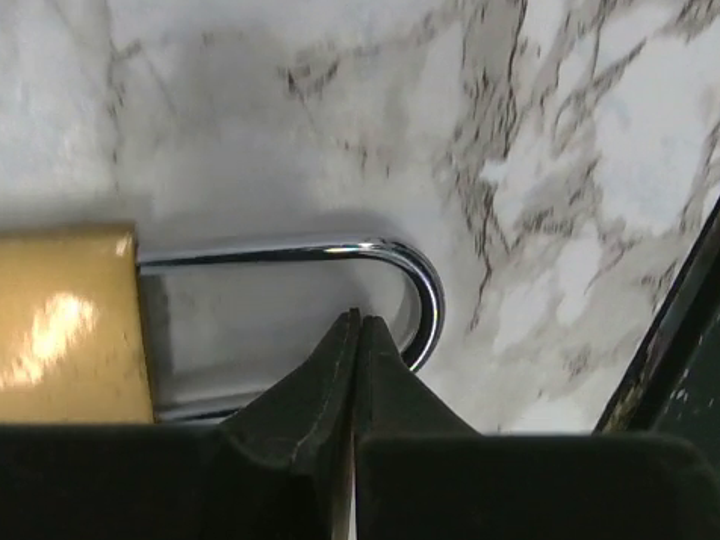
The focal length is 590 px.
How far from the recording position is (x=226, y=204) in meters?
0.132

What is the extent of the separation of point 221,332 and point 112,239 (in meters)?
0.036

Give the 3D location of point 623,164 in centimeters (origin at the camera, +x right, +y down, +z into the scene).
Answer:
(7.0, -2.8, 15.3)

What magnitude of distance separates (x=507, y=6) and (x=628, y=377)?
12.3 centimetres

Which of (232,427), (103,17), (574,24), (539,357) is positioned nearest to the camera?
(232,427)

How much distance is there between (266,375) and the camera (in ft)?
0.503

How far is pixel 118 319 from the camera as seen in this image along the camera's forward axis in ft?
0.410

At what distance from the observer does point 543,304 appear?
16.6cm

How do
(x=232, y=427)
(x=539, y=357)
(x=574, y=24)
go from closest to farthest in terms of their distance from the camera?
(x=232, y=427) → (x=574, y=24) → (x=539, y=357)

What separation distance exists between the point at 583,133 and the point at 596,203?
0.067 feet

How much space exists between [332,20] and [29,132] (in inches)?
2.51

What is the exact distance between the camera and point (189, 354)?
14.6 cm

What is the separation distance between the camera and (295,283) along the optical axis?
14.5 cm

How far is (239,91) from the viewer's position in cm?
12.3

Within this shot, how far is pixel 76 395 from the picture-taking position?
0.128 meters

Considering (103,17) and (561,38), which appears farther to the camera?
(561,38)

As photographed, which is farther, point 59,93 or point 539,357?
point 539,357

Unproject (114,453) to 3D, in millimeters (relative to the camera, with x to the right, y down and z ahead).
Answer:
(-13, 10, 33)

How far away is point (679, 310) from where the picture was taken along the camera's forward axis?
0.182 m

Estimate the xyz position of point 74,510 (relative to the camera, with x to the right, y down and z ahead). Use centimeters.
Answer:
(-1.5, 1.2, 3.1)

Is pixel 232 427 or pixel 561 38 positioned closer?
pixel 232 427

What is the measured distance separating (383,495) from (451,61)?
4.61 inches

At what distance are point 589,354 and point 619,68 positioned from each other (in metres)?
0.084
